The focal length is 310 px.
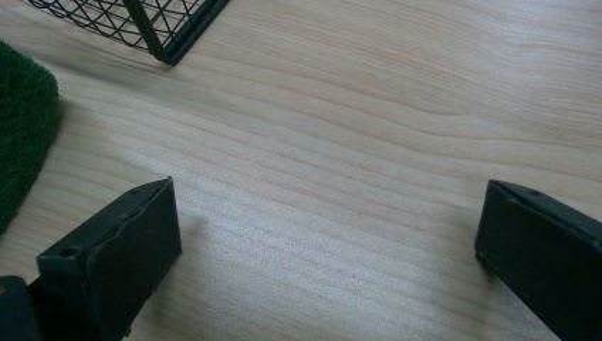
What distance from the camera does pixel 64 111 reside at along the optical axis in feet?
0.395

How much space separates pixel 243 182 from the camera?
0.350 ft

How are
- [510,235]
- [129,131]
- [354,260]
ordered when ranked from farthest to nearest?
[129,131], [354,260], [510,235]

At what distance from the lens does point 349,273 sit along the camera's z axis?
0.093 m

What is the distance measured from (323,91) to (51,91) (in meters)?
0.100

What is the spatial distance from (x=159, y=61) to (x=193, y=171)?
57 millimetres

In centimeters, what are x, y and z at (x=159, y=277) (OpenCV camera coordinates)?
(-3.4, 2.6, 7.3)

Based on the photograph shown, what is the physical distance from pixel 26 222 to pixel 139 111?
0.171 feet

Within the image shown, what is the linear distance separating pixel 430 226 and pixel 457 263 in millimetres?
13

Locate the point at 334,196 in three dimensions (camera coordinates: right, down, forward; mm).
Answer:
(11, 9, 104)

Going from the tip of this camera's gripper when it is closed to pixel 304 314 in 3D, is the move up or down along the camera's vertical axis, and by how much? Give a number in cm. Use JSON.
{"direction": "down", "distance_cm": 3.5}

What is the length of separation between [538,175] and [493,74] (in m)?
0.047

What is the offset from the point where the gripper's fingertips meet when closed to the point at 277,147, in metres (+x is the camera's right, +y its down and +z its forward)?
(-0.017, -0.015, 0.001)

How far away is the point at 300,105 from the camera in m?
0.121

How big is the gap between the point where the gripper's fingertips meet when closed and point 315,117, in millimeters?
28

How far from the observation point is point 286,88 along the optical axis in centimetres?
12.5

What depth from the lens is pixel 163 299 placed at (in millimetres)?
90

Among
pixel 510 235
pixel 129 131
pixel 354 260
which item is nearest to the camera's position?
pixel 510 235

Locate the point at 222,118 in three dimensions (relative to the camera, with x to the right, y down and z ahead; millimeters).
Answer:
(-30, -20, 119)

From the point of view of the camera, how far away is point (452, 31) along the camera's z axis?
14.0 centimetres

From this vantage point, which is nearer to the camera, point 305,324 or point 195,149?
point 305,324

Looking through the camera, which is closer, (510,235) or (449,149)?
(510,235)

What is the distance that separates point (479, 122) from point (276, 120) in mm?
77

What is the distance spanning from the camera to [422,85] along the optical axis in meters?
0.126

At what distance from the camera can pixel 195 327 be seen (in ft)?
0.285

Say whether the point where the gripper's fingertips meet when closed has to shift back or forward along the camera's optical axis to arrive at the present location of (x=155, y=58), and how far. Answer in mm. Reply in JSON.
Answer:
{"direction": "forward", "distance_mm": 21}

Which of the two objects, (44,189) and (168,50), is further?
(168,50)
